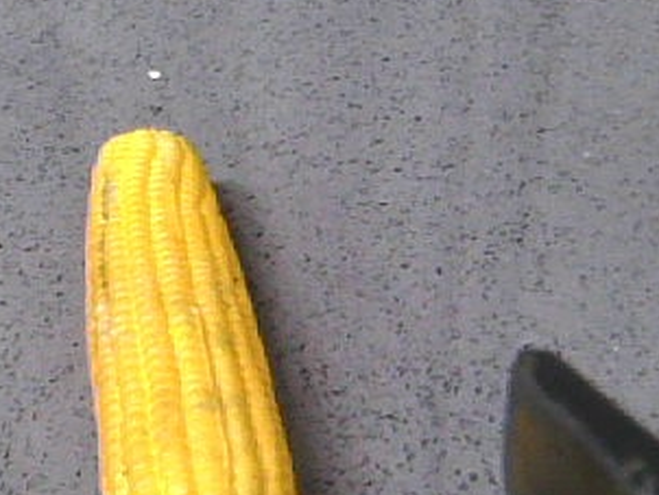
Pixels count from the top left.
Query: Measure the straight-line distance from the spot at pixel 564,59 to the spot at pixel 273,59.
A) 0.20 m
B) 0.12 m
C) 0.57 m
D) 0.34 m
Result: B)
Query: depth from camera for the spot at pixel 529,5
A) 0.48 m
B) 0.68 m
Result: A)
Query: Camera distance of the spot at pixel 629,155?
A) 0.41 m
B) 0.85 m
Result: A)
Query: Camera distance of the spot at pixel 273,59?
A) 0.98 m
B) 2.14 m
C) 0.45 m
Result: C)
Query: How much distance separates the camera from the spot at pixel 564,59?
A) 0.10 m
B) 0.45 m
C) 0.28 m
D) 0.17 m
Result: B)
